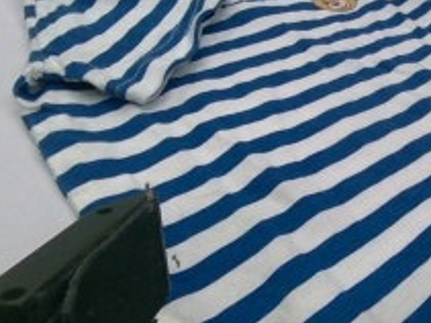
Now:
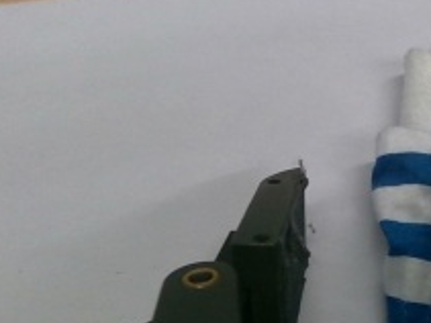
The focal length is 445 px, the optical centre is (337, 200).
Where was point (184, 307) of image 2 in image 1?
on the gripper
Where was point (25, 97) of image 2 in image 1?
out of view
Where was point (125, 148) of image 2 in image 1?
out of view
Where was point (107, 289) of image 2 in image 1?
out of view
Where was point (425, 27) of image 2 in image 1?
out of view
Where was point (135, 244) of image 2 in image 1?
out of view
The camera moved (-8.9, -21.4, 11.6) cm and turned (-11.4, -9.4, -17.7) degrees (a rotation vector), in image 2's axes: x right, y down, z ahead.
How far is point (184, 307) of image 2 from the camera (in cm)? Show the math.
Match in image 1: it moves with the camera, so can't triangulate
Depth by eye ~ 6.2 cm
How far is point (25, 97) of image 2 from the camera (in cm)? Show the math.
Match in image 1: out of view, so can't triangulate
Depth by eye ~ 11.4 cm
